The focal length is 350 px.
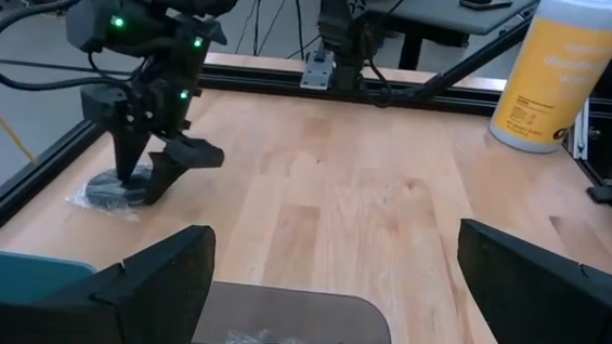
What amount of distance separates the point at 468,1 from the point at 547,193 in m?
0.723

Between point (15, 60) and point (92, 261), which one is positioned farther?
point (15, 60)

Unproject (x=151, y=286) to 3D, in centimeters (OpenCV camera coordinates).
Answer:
(-3.1, 2.3, 6.9)

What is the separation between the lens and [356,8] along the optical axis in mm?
547

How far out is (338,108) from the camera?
0.618 metres

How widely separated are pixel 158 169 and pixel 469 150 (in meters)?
0.440

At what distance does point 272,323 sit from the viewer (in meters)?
0.274

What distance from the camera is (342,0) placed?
0.543 m

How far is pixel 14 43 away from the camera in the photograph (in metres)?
2.970

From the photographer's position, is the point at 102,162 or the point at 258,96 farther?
the point at 258,96

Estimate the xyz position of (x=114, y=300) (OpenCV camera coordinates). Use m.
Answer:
(-0.033, 0.022, 0.059)

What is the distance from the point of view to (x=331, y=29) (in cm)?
58.0

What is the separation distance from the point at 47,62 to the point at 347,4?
3.066 metres

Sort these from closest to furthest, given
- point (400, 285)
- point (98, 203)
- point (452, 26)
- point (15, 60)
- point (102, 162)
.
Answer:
point (400, 285), point (98, 203), point (102, 162), point (452, 26), point (15, 60)

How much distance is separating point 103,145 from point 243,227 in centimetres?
27.2

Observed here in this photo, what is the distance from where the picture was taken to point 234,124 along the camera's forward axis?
1.850ft

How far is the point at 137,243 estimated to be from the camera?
0.371m

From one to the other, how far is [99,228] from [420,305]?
0.348m

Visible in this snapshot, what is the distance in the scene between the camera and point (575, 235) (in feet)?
1.337

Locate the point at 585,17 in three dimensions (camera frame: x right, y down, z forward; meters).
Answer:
(0.339, -0.187, 0.423)

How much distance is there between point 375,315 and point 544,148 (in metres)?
0.447

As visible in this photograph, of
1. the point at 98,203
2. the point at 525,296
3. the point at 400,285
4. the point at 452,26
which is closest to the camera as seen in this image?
the point at 525,296

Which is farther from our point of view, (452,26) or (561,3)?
(452,26)
